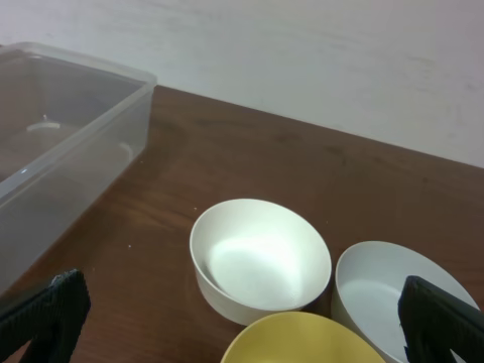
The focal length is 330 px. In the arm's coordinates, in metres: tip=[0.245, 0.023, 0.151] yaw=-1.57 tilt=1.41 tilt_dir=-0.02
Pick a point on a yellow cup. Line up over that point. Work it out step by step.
Yellow cup: at (294, 337)
Going straight down, the gripper lands: below the image
Error right in the image ≈ 0.058 m
Error up in the image ≈ 0.072 m
Image right, in the arm's axes = (cos(yaw), sin(yaw)) = (cos(-1.57), sin(-1.57)) = (0.001, -1.000)
Image up, in the arm's axes = (-sin(yaw), cos(yaw)) = (1.000, 0.001)
Move = error right * image right + error up * image up = 0.058 * (0.001, -1.000) + 0.072 * (1.000, 0.001) = (0.072, -0.058) m
New position = tip + move = (0.245, 0.023) + (0.072, -0.058) = (0.317, -0.035) m
Distance to move = sqrt(0.072^2 + (-0.058)^2) = 0.092 m
Lined up before moving (within 0.02 m)? 0.092 >= 0.02, so no
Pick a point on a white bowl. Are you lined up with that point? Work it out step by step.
White bowl: at (258, 248)
Going straight down, the gripper lands: below the image
Error right in the image ≈ 0.038 m
Error up in the image ≈ 0.173 m
Image right, in the arm's axes = (cos(yaw), sin(yaw)) = (cos(-1.57), sin(-1.57)) = (0.001, -1.000)
Image up, in the arm's axes = (-sin(yaw), cos(yaw)) = (1.000, 0.001)
Move = error right * image right + error up * image up = 0.038 * (0.001, -1.000) + 0.173 * (1.000, 0.001) = (0.173, -0.038) m
New position = tip + move = (0.245, 0.023) + (0.173, -0.038) = (0.418, -0.015) m
Distance to move = sqrt(0.173^2 + (-0.038)^2) = 0.177 m
Lined up (within 0.02 m)? 0.177 >= 0.02, so no
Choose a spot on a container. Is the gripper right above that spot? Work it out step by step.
Container: at (34, 110)
Going straight down, the gripper lands: below the image
Error right in the image ≈ -0.259 m
Error up in the image ≈ 0.343 m
Image right, in the arm's axes = (cos(yaw), sin(yaw)) = (cos(-1.57), sin(-1.57)) = (0.001, -1.000)
Image up, in the arm's axes = (-sin(yaw), cos(yaw)) = (1.000, 0.001)
Move = error right * image right + error up * image up = -0.259 * (0.001, -1.000) + 0.343 * (1.000, 0.001) = (0.343, 0.259) m
New position = tip + move = (0.245, 0.023) + (0.343, 0.259) = (0.588, 0.282) m
Distance to move = sqrt(0.343^2 + 0.259^2) = 0.430 m
Lined up (within 0.02 m)? 0.430 >= 0.02, so no
